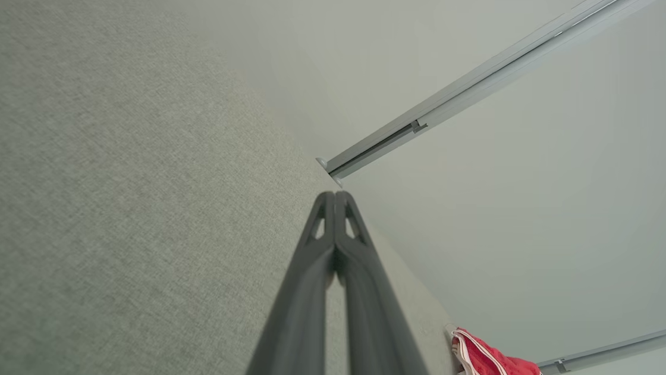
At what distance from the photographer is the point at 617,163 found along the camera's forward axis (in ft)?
2.21

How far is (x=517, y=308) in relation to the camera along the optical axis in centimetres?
94.7

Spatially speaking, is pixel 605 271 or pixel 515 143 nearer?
pixel 515 143

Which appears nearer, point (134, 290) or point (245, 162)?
point (134, 290)

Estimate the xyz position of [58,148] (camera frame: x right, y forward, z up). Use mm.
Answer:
(-152, 162, 22)

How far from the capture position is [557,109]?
638 mm

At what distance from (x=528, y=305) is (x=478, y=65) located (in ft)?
2.60

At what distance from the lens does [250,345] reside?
0.20 metres

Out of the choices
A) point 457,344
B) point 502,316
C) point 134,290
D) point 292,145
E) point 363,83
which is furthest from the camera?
point 502,316

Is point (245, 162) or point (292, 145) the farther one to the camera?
point (292, 145)

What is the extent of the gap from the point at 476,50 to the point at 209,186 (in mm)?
620

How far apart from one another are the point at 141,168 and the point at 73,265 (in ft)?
0.24

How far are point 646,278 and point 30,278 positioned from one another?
1.26m

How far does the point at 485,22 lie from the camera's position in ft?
1.89

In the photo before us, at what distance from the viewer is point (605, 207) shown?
732 mm

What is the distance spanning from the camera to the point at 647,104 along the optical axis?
60.0 cm

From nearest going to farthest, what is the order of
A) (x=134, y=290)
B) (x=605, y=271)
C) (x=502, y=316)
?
1. (x=134, y=290)
2. (x=605, y=271)
3. (x=502, y=316)

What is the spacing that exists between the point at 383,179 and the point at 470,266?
0.40 meters

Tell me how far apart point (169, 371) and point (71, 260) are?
0.07 meters

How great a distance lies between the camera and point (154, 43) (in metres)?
0.27

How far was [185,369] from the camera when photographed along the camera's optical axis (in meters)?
0.16

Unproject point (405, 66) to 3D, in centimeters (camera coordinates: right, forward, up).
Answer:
(16.3, 64.5, 27.2)

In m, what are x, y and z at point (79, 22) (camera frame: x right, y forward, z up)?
(-0.191, 0.215, 0.124)
